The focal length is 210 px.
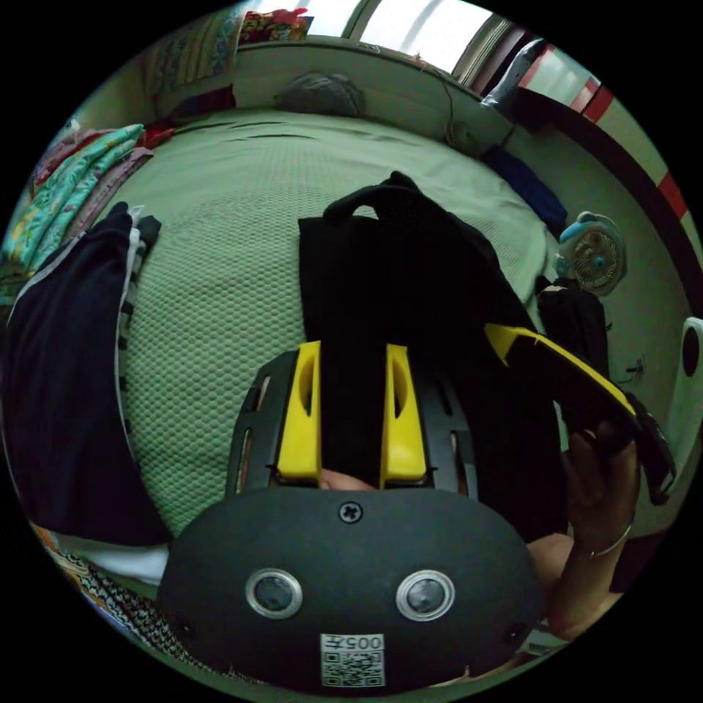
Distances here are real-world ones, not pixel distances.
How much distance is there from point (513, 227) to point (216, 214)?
0.67 metres

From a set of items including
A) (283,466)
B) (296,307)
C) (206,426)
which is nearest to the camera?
(283,466)

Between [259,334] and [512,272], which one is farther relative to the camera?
[512,272]

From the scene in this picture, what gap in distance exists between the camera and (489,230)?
32.4cm

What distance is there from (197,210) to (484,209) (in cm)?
58.8

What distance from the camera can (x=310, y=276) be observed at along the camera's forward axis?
0.18m

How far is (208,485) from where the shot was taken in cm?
11.3

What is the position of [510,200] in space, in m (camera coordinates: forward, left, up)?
(0.530, -0.620, 0.623)

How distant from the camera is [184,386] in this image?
12.4 centimetres

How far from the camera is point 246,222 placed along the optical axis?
0.18 metres

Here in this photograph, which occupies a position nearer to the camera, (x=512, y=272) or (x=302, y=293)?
(x=302, y=293)

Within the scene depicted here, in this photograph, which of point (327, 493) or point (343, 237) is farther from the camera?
point (343, 237)

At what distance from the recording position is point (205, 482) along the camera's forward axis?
113 mm

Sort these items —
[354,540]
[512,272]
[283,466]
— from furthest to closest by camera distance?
1. [512,272]
2. [283,466]
3. [354,540]

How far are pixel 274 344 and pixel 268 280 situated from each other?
62 mm

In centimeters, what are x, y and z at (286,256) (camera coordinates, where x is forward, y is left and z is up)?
(18.2, 6.6, 9.8)

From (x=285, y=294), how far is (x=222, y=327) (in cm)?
6.0

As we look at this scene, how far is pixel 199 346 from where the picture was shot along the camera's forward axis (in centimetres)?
13.6

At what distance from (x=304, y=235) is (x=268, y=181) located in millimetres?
153

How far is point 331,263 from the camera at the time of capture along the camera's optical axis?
0.620 ft

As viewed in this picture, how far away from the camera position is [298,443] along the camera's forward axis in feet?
0.23

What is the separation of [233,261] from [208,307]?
0.171 ft

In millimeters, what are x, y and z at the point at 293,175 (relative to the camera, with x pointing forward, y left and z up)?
(239, 96, 283)
